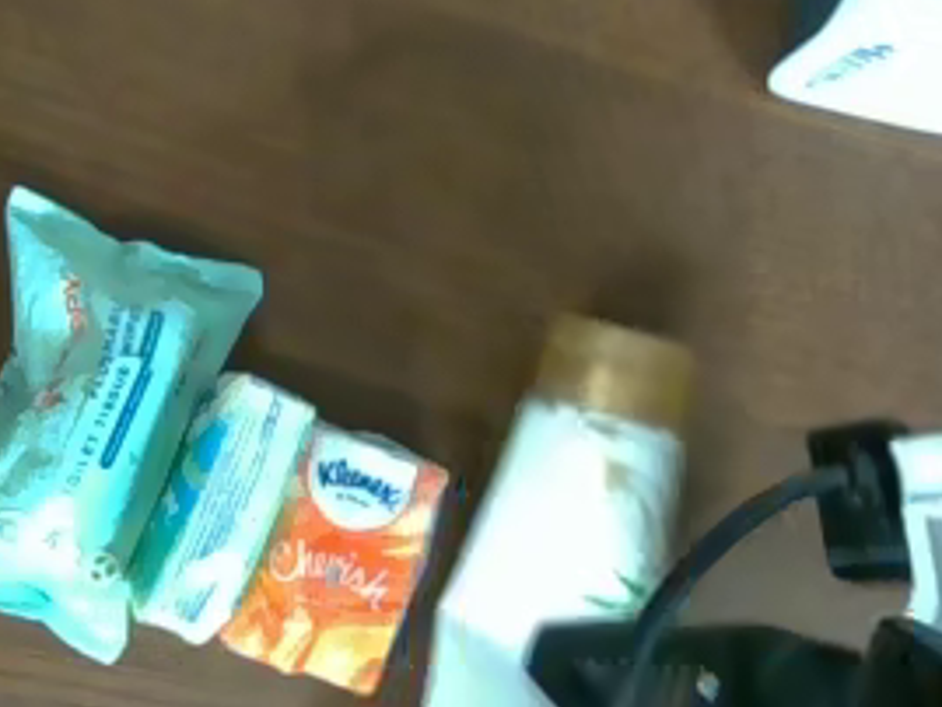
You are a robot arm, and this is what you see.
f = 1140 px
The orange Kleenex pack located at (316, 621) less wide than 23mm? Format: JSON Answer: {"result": false}
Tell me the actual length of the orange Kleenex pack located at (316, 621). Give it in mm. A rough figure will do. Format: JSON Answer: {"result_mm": 73}
